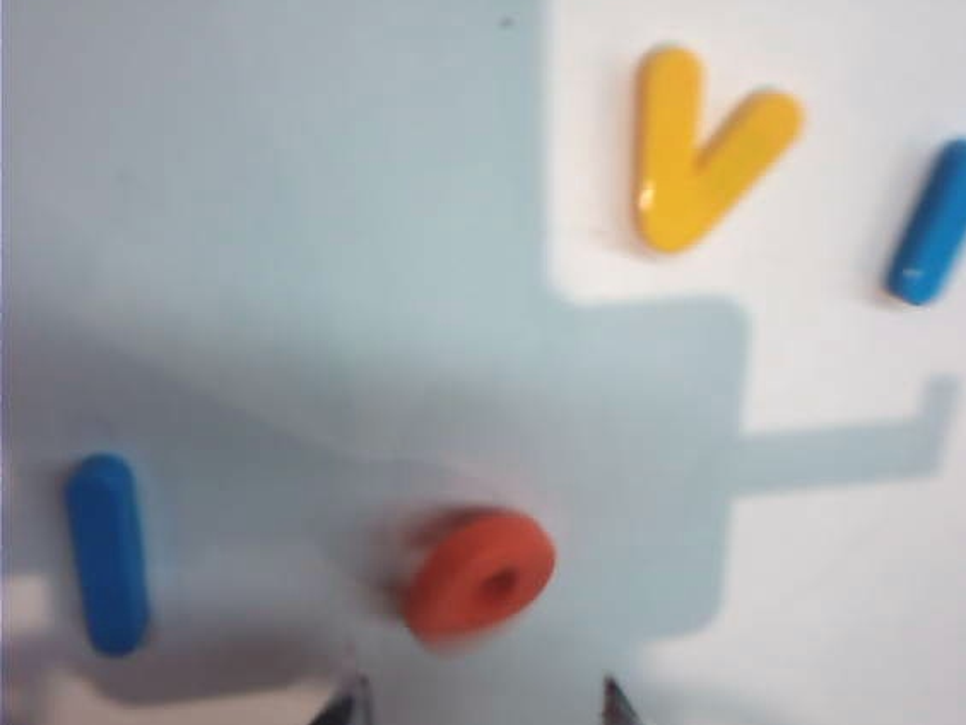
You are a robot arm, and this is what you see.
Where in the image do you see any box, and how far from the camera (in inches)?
I can't tell, because I don't see any box.
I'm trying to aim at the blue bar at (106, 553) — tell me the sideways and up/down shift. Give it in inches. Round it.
Left 2 inches, up 0 inches
